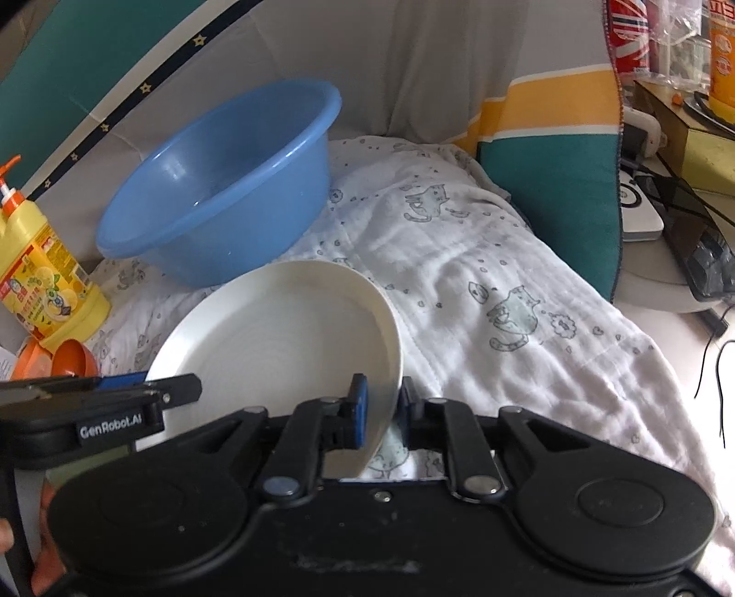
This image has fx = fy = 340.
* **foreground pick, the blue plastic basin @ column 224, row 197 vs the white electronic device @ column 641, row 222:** blue plastic basin
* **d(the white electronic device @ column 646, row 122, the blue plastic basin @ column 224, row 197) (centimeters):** 45.3
